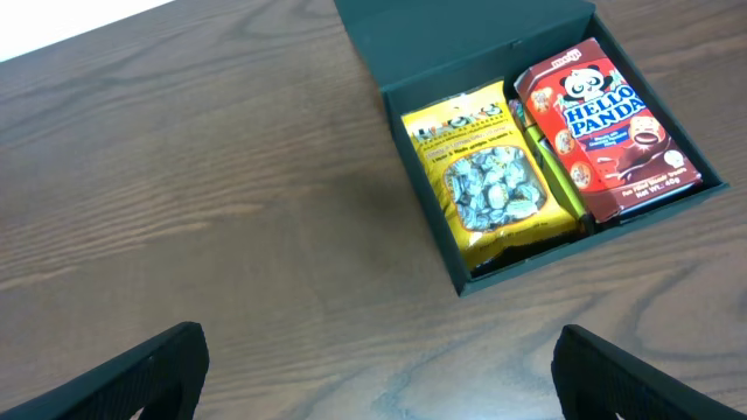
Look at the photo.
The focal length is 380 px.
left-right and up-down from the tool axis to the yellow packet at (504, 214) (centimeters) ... right 11.1, down 7.4
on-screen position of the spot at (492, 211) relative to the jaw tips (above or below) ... above
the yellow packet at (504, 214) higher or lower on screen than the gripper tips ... higher
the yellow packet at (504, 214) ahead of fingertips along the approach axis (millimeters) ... 223
